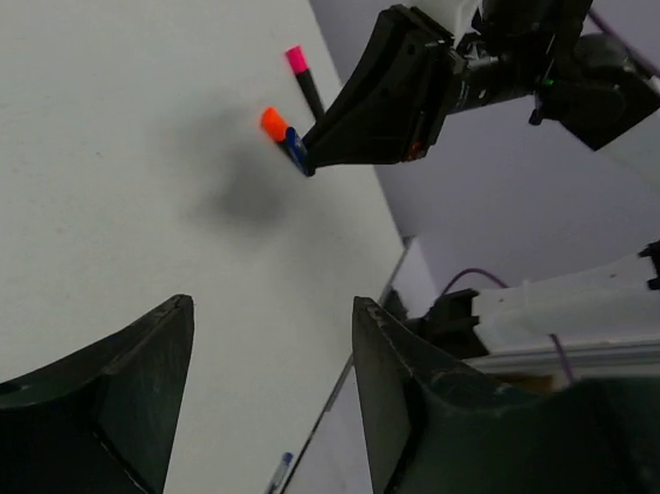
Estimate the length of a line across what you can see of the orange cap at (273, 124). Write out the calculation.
True size ≈ 3.8 cm
Edge pixels: (263, 112), (285, 138)
Apparent size = √((285 - 263)² + (138 - 112)²) = 34 px
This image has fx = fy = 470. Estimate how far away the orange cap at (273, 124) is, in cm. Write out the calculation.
Depth = focal length × true size / apparent size = 470 × 3.8 / 34 = 52.5 cm
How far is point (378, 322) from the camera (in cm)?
11.6
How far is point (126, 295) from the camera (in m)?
0.34
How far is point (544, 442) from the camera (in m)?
0.04
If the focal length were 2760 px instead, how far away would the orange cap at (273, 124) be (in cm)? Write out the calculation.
Depth = focal length × true size / apparent size = 2760 × 3.8 / 34 = 308.5 cm
